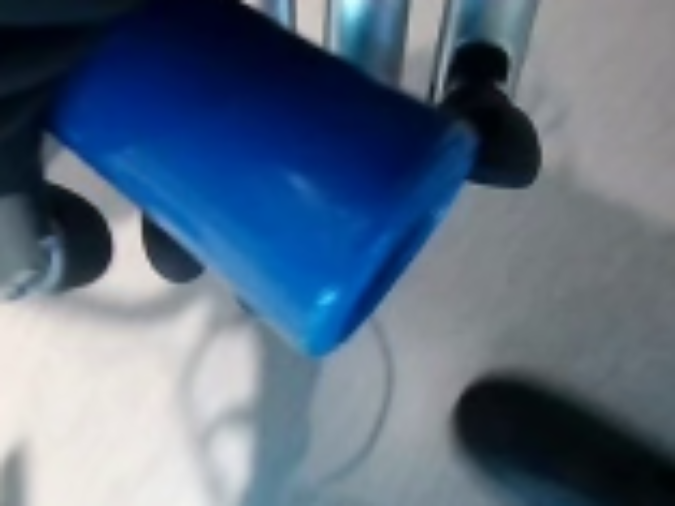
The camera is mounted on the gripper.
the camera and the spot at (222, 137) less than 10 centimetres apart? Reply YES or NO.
YES
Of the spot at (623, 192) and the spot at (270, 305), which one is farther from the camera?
The spot at (623, 192)
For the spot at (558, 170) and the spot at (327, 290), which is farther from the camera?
The spot at (558, 170)
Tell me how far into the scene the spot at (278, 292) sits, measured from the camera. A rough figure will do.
8 centimetres
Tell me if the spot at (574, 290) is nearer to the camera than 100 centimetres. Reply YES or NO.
YES
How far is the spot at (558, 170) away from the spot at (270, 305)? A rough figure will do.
39 centimetres
